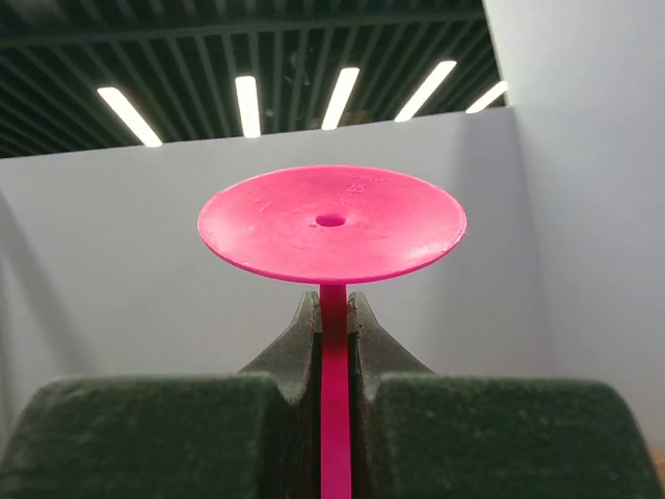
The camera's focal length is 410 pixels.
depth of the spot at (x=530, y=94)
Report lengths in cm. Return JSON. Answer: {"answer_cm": 79}
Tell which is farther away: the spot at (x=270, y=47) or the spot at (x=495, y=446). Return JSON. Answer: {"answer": "spot at (x=270, y=47)"}
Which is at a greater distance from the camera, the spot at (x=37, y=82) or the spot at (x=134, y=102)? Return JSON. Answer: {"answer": "spot at (x=134, y=102)"}
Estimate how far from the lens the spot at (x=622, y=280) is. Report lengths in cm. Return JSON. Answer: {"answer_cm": 66}
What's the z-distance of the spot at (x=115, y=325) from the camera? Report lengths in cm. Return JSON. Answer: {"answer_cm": 75}
